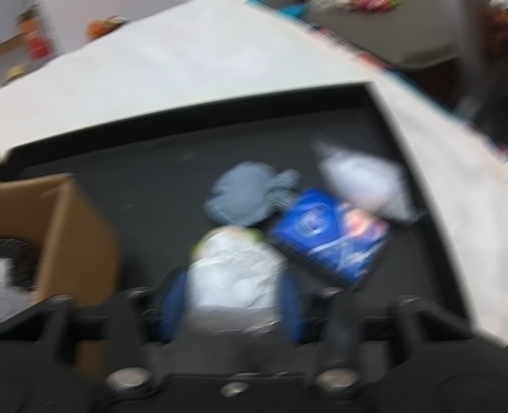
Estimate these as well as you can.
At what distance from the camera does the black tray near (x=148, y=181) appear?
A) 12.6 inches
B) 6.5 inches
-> A
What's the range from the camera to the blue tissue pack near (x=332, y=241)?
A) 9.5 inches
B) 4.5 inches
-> A
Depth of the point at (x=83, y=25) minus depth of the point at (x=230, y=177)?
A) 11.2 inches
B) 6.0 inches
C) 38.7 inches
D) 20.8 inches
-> C
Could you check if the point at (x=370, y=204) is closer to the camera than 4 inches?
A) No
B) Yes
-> A
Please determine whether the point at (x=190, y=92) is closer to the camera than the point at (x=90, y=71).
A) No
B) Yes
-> B
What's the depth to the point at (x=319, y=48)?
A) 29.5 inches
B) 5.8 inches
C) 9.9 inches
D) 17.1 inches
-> D
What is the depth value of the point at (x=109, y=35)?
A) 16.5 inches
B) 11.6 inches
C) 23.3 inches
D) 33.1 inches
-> C
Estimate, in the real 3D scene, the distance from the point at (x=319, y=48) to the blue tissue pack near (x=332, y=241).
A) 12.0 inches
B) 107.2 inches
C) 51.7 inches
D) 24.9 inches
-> A
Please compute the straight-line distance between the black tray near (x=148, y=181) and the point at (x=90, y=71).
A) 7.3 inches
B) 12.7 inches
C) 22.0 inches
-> B
